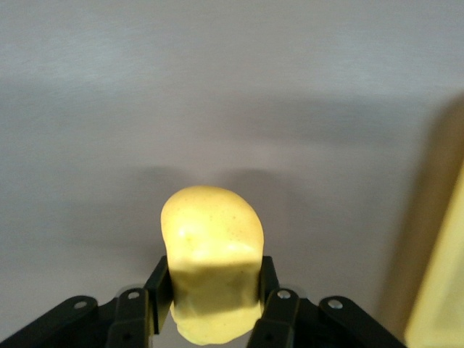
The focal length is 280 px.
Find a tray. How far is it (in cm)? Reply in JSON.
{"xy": [442, 289], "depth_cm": 23.6}
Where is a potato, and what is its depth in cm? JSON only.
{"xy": [212, 260], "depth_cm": 13.3}
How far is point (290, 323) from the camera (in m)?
0.093
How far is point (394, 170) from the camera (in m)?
0.208
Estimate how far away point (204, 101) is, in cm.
19.1
